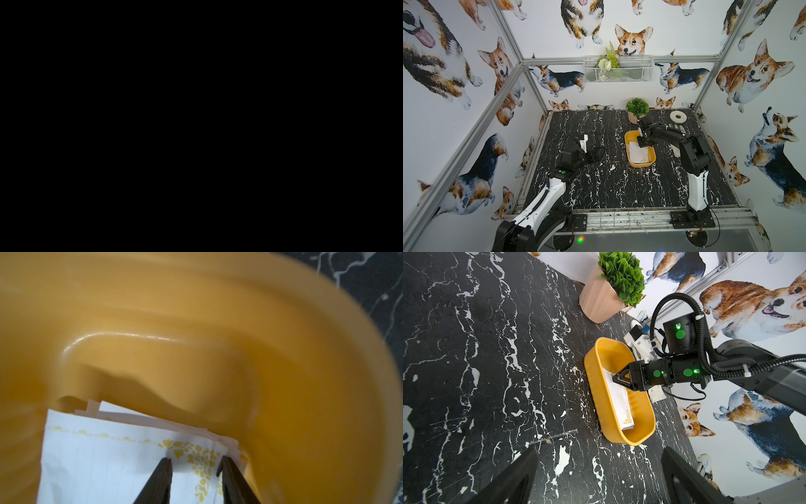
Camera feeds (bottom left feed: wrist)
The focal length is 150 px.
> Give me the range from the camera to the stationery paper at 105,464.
0.090 meters
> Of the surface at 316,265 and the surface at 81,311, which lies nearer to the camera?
the surface at 81,311
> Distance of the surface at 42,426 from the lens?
0.084 meters
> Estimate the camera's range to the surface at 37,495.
0.085 meters
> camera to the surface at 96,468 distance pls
0.090 meters
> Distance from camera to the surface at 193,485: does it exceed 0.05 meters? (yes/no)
yes
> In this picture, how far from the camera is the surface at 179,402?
0.096 meters
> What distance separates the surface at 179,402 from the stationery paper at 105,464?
0.058 meters
